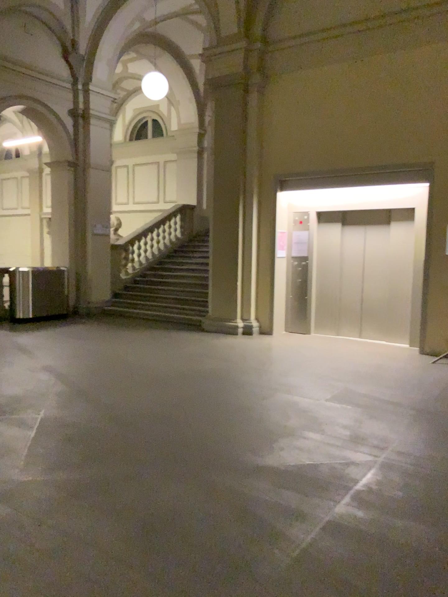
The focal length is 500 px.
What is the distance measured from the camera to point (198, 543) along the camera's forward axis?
7.70ft

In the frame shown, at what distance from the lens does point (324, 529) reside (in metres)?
2.50

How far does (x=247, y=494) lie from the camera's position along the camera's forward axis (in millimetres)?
2828

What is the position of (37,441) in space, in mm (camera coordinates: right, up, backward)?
(-1324, -1061, -3549)

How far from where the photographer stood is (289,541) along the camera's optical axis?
2.39m

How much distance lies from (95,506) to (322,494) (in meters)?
1.26

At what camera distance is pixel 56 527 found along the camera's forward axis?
2463 mm

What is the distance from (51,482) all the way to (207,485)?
918 mm

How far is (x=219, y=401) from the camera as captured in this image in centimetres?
457

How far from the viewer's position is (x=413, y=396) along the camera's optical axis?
4746mm

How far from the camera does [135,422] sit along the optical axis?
3.96 meters

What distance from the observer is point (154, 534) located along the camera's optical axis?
2412mm

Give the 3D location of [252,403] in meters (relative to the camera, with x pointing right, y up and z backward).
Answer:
(0.26, -1.01, -4.52)

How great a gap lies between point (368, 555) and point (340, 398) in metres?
2.45

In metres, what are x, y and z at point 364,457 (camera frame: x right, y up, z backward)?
(0.96, -1.12, -3.39)
